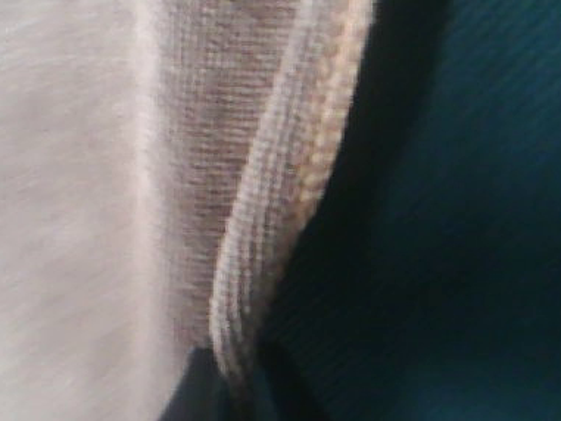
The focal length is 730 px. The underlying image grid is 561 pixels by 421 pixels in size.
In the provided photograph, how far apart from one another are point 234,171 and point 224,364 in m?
0.039

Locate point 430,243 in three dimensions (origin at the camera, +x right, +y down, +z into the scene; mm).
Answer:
(25, 6, 127)

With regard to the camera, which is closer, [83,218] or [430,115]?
[430,115]

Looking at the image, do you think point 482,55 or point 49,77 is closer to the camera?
point 482,55

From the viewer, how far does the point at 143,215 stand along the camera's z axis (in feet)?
0.481

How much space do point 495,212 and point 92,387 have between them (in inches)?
3.79

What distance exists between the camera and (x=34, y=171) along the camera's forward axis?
6.15 inches

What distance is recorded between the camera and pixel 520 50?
0.379 feet

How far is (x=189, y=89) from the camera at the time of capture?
13.2cm

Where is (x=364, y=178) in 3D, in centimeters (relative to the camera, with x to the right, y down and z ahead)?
(1.4, -0.5, 12.8)

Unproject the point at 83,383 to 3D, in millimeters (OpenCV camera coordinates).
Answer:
(-45, 39, 165)

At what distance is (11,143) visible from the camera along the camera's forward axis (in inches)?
6.14

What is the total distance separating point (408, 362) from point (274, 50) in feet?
0.197

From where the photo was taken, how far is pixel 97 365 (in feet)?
0.534

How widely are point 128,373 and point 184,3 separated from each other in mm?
80

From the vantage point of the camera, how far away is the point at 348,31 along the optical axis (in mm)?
121

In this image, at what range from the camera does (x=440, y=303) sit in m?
0.129

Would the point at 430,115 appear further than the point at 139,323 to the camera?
No

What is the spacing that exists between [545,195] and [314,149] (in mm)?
37

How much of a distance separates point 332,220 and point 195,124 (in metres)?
0.030

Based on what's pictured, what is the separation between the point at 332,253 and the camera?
133mm
